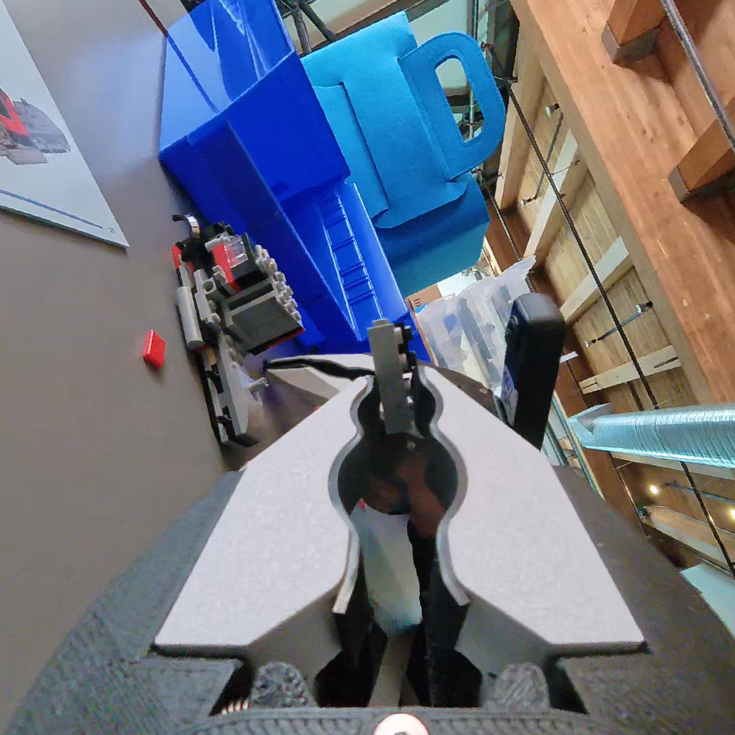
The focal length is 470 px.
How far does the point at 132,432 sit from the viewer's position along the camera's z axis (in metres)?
0.17

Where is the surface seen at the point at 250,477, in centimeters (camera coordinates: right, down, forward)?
(-2.3, 2.3, 9.2)

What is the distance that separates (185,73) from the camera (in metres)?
0.39

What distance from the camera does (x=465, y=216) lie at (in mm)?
688

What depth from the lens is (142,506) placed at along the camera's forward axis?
0.15 metres

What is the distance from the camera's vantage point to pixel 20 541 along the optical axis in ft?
0.36

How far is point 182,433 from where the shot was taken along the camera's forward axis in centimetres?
19.4

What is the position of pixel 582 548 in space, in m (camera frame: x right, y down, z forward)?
(0.035, 0.030, 0.072)

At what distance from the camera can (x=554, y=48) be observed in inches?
159.01

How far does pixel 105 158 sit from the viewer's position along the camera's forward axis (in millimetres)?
250

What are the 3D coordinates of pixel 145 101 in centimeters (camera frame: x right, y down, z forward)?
(-14.2, -16.6, 34.4)

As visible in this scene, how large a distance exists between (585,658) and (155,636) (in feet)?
0.19

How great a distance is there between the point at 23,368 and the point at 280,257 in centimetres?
23.5

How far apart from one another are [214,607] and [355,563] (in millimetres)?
22

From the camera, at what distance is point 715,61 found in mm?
3278
